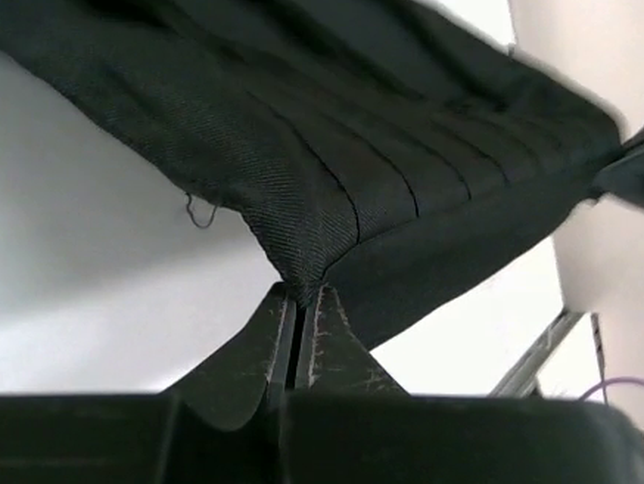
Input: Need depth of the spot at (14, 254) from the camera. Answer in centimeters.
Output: 31.1 cm.
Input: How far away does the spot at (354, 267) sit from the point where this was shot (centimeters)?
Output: 16.6 cm.
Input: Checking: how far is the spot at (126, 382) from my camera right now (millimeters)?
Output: 354 mm.
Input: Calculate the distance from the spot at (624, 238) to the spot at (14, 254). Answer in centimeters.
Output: 78.7 cm.
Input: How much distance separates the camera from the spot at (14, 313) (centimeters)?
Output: 31.0 cm.
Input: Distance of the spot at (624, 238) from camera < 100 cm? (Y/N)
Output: Y.
